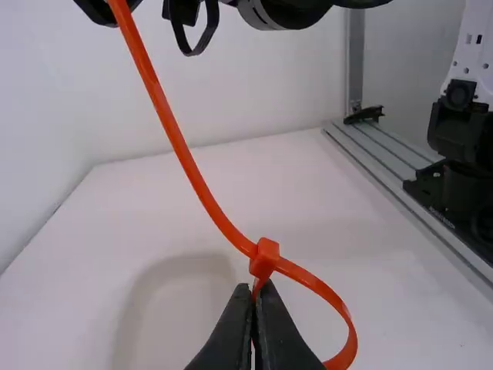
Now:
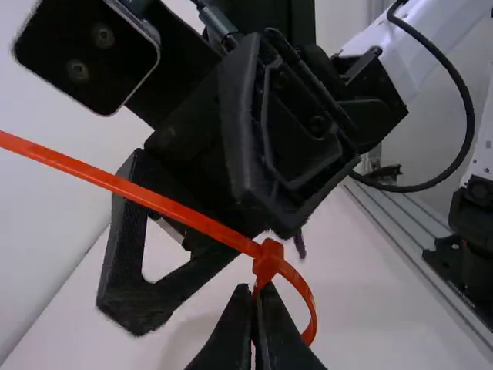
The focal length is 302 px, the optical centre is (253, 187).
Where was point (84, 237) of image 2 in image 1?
[54, 191]
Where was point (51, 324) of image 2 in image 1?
[20, 274]
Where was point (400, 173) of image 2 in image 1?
[381, 114]
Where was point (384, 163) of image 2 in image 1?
[365, 104]
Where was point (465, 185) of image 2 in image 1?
[445, 92]
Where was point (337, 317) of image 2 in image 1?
[315, 249]
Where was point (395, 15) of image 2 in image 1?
out of view
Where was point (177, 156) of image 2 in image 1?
moved
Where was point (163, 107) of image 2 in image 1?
out of view
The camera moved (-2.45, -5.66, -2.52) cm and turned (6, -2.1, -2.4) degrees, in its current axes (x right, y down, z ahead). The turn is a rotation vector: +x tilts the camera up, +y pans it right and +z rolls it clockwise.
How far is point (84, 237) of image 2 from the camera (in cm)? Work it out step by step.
Match in image 1: (54, 191)
Lens distortion: small
Corrected for the turn = (54, 191) rotated by (-6, 2.1, 2.4) degrees = (68, 214)
Shift in y = 214 − 237 = -23 px
Pixels from centre = 214 − 187 = 27 px
Depth = (focal length × move down − pixels from centre × move ahead) ÷ shift = (302 × (-5.66) − 27 × (-2.52)) ÷ (-23) = (-1709.32 − (-68.04)) ÷ (-23) = -1641.28 ÷ (-23) = 71.4 cm
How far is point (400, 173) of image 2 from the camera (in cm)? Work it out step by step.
Match in image 1: (381, 114)
Lens distortion: small
Corrected for the turn = (381, 114) rotated by (-6, 2.1, 2.4) degrees = (394, 151)
Shift in y = 151 − 173 = -22 px
Pixels from centre = 151 − 187 = -36 px
Depth = (focal length × move down − pixels from centre × move ahead) ÷ shift = (302 × (-5.66) − (-36) × (-2.52)) ÷ (-22) = (-1709.32 − 90.72) ÷ (-22) = -1800.04 ÷ (-22) = 81.8 cm
